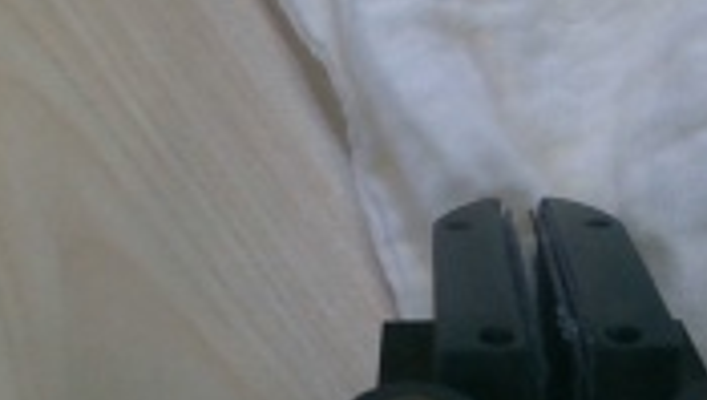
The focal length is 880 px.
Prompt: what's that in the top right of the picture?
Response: it's a white cloth with some soft wrinkles.

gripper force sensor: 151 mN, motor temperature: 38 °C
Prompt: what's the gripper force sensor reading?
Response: 151 mN

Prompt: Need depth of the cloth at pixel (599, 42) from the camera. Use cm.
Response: 10.6 cm

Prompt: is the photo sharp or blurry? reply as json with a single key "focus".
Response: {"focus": "blurry"}

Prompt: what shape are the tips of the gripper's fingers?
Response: they're angled and slightly rounded, narrowing toward the ends.

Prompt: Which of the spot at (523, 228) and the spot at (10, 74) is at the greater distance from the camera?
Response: the spot at (10, 74)

